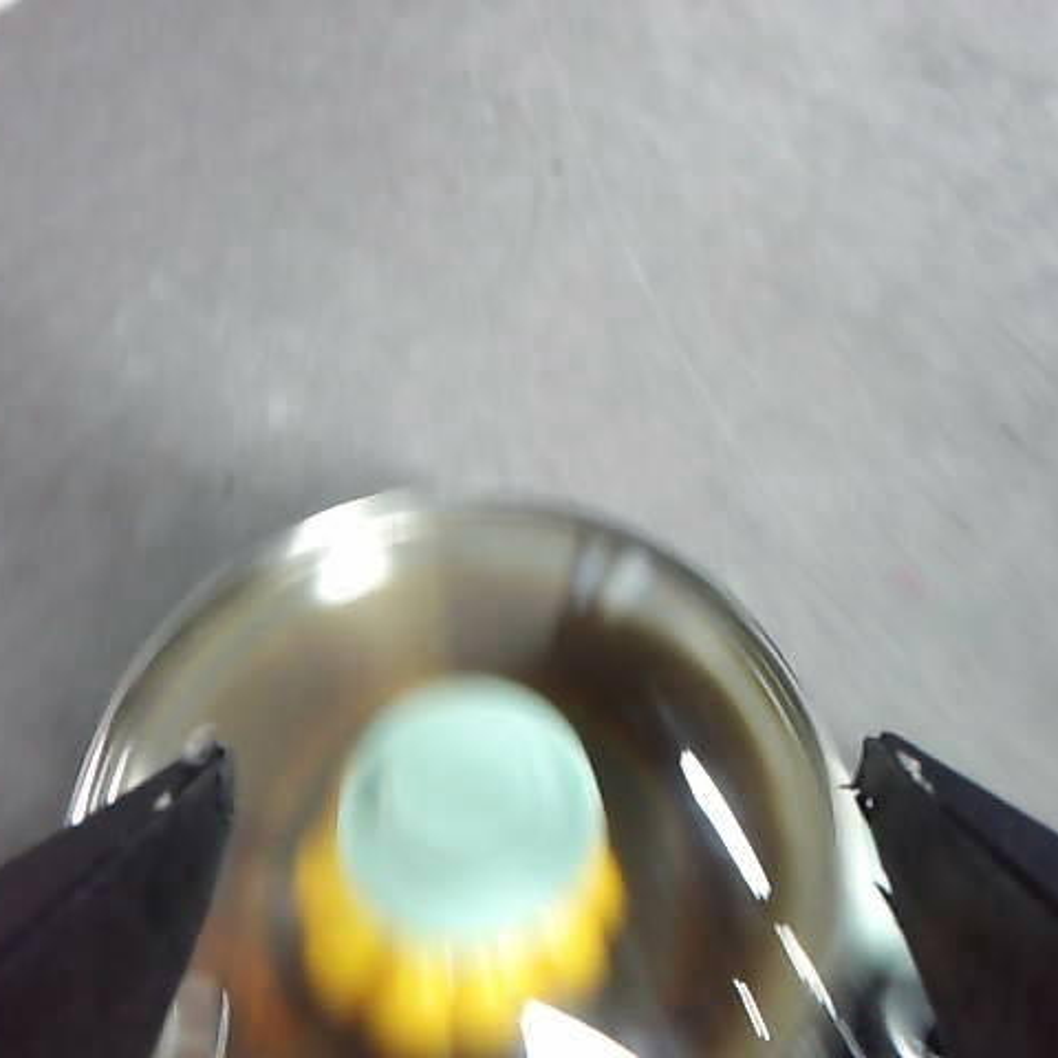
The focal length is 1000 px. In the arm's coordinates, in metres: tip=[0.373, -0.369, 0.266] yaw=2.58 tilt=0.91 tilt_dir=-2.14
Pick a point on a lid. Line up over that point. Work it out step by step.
Lid: at (677, 664)
Spot straight below the gripper: (554, 889)
Error right in the picture ≈ 0.029 m
Error up in the picture ≈ 0.052 m
Picture right, in the arm's axes = (cos(yaw), sin(yaw)) = (cos(2.58), sin(2.58)) = (-0.846, 0.533)
Picture up, in the arm's axes = (-sin(yaw), cos(yaw)) = (-0.533, -0.846)
Move = error right × picture right + error up × picture up = 0.029 × (-0.846, 0.533) + 0.052 × (-0.533, -0.846) = (-0.052, -0.029) m
Goal = tip + move = (0.373, -0.369) + (-0.052, -0.029) = (0.321, -0.398) m
Length of the move = √((-0.052)² + (-0.029)²) = 0.060 m
Lined up before the move (within 0.02 m)? 0.060 ≥ 0.02, so no
